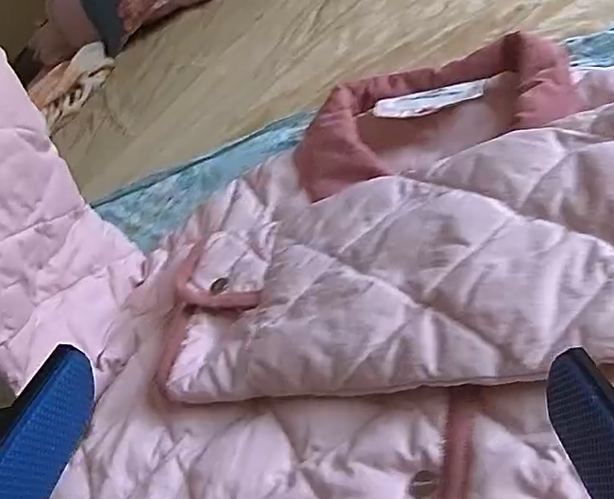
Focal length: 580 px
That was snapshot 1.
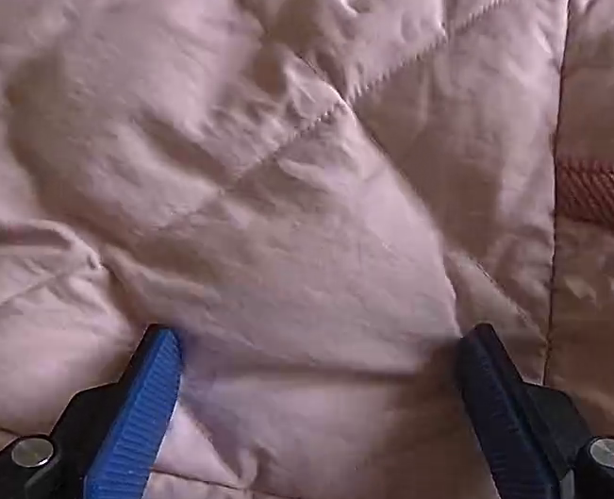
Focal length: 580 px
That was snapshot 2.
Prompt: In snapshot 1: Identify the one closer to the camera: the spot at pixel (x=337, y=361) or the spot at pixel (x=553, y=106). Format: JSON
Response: {"answer": "spot at pixel (x=337, y=361)"}

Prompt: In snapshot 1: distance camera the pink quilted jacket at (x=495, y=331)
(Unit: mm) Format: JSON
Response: {"answer_mm": 276}

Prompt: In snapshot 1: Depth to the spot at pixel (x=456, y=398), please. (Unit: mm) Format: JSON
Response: {"answer_mm": 291}

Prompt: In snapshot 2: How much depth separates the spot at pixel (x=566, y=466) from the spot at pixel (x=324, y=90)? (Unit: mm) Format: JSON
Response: {"answer_mm": 50}

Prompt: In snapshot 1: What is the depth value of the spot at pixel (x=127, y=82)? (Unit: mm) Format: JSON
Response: {"answer_mm": 1081}

